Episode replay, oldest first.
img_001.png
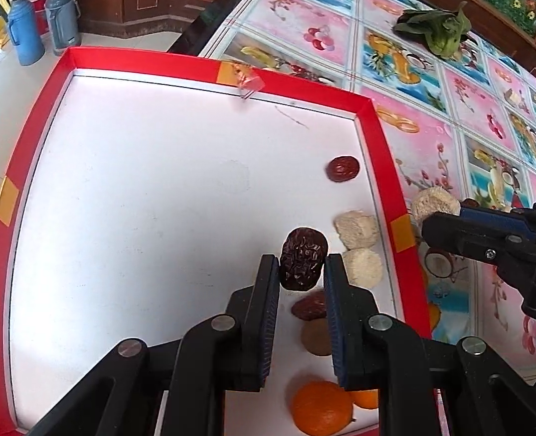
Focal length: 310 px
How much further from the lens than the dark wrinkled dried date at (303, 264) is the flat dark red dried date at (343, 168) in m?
0.10 m
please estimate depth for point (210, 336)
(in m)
0.08 m
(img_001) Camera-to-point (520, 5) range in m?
0.81 m
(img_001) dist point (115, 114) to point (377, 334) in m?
0.21 m
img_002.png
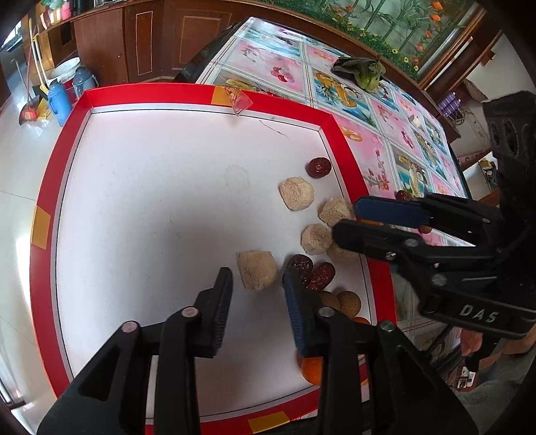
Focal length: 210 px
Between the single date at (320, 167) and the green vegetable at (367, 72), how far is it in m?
0.33 m
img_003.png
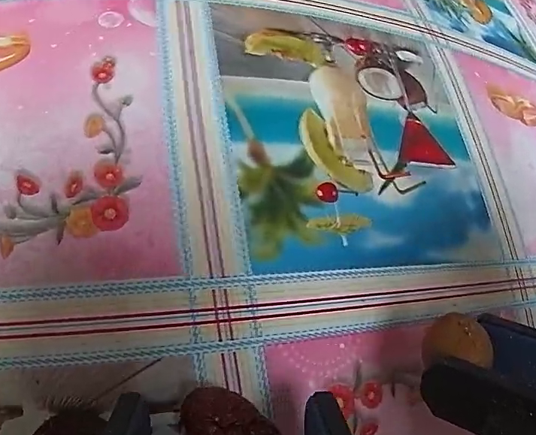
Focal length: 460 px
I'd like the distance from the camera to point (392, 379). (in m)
0.15 m
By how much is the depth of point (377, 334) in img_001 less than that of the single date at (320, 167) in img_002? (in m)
0.11 m
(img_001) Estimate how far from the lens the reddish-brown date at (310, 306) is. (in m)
0.17 m
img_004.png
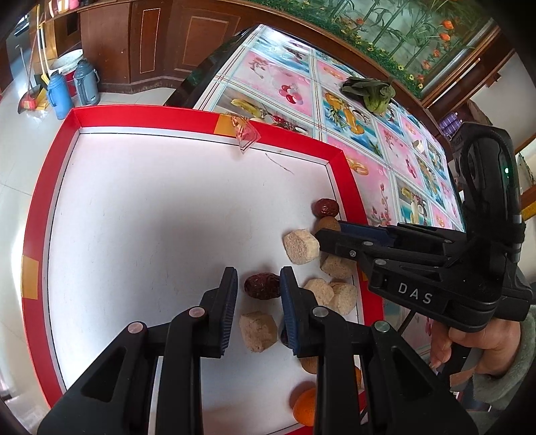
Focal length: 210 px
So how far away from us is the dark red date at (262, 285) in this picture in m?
0.13 m
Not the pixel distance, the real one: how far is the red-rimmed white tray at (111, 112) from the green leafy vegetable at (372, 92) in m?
0.43 m
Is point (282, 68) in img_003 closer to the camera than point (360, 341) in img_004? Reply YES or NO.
NO
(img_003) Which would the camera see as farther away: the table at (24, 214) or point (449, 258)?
point (449, 258)
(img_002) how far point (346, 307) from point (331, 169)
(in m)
0.13 m
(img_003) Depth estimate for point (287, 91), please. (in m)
0.19 m
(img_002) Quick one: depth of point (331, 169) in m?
0.19 m
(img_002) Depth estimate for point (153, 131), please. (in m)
0.15 m
